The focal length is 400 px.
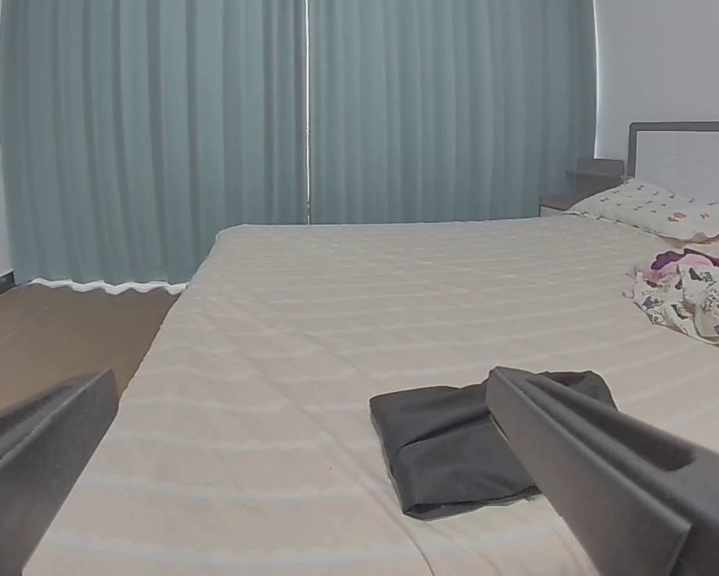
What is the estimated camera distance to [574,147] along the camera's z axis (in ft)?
7.034

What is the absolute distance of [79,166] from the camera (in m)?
1.671

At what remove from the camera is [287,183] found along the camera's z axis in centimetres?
189.5

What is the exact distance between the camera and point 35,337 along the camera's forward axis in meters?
1.362

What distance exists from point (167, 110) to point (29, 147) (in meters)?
0.802

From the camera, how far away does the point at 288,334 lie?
74.1cm

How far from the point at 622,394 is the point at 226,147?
5.899 ft

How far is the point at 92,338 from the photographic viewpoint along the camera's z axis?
144.6 cm

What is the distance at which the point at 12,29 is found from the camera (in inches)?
51.09

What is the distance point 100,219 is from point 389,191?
1.500 metres

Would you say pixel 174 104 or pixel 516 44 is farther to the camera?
pixel 516 44

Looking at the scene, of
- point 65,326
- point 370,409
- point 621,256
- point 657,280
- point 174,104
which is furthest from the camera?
point 174,104

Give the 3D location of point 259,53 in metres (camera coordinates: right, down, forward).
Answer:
(-0.458, -1.087, 1.639)

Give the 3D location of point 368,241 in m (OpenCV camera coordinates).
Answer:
(0.031, -0.160, 1.418)

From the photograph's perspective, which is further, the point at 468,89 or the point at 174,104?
the point at 468,89

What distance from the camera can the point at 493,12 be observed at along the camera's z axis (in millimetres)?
1760

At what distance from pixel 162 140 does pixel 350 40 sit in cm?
105.2

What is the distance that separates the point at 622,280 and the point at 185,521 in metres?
1.106

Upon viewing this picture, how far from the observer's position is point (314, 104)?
1776 mm

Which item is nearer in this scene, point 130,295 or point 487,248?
point 487,248

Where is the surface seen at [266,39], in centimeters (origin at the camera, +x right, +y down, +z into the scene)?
(-42.2, -115.1, 161.8)

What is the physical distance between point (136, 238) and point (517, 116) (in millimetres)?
2117

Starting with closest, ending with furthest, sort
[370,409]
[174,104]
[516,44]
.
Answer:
[370,409] → [174,104] → [516,44]
